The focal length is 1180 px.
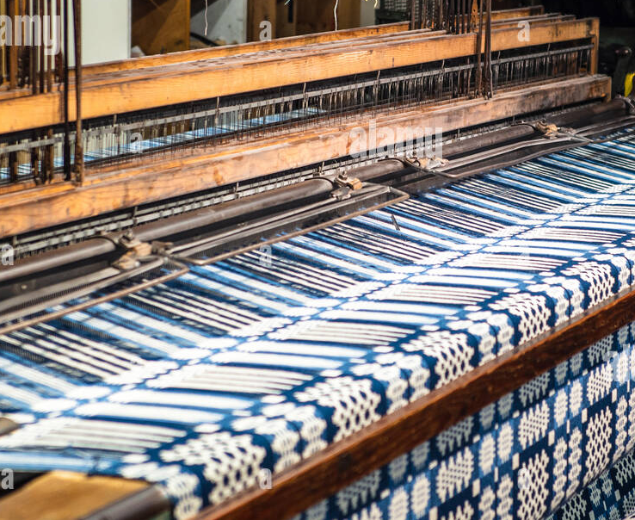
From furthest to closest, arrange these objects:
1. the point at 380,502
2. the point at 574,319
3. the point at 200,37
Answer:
the point at 200,37
the point at 574,319
the point at 380,502

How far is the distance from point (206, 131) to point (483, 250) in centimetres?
65

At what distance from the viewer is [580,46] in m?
3.48

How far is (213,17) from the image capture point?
6484 mm

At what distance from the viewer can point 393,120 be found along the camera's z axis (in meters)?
2.68

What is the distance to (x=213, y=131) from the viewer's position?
2.53 m

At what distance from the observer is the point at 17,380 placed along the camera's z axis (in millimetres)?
1628

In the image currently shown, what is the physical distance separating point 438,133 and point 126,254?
1055 millimetres

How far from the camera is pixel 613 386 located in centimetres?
232

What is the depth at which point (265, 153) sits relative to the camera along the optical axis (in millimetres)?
2361

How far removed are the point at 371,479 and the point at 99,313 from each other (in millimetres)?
504

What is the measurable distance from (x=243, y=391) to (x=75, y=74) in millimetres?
739

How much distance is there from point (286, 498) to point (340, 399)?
0.15 metres

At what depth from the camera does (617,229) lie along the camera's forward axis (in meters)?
2.47

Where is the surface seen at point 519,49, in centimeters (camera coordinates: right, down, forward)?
(57, -60, 330)

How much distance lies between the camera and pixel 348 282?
2.08m

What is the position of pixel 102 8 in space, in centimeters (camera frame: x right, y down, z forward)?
(-96, -112, 530)

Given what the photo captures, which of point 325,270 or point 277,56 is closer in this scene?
point 325,270

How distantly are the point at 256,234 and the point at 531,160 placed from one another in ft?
3.38

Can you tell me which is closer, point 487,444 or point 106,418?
point 106,418

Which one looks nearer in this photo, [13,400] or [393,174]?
[13,400]

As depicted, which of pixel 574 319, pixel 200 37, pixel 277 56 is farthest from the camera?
pixel 200 37

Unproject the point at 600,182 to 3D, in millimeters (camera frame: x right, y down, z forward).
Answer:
(697, -191, 2882)
